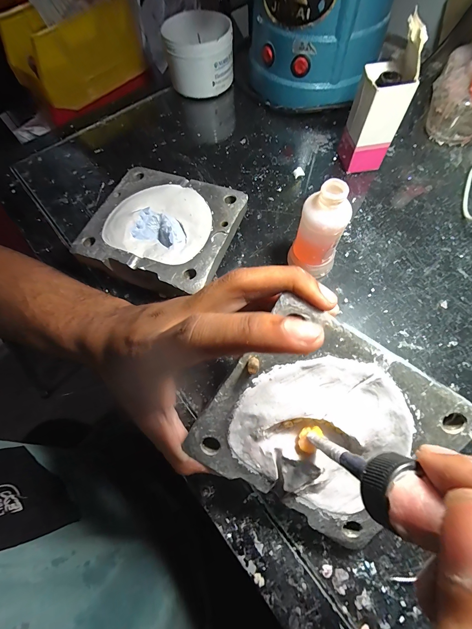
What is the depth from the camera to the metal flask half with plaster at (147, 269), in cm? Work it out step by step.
Edge pixels: (100, 206), (225, 255)
True size parallel to the image plane ≈ 13.1 cm
Apparent size = √((225 − 100)² + (255 − 206)²) = 134 px
Focal length ≈ 270 px
Distance from the camera = focal length × true size / apparent size = 270 × 13.1 / 134 = 26.4 cm
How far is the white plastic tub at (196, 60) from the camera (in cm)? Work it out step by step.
Edge pixels: (196, 9), (196, 99)
True size parallel to the image plane ≈ 12.6 cm
Apparent size = 99 − 9 = 90 px
Distance from the camera = focal length × true size / apparent size = 270 × 12.6 / 90 = 37.8 cm
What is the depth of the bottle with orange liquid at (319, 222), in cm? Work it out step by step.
Edge pixels: (340, 179), (304, 270)
True size parallel to the image plane ≈ 8.3 cm
Apparent size = √((340 − 304)² + (270 − 179)²) = 98 px
Distance from the camera = focal length × true size / apparent size = 270 × 8.3 / 98 = 22.9 cm
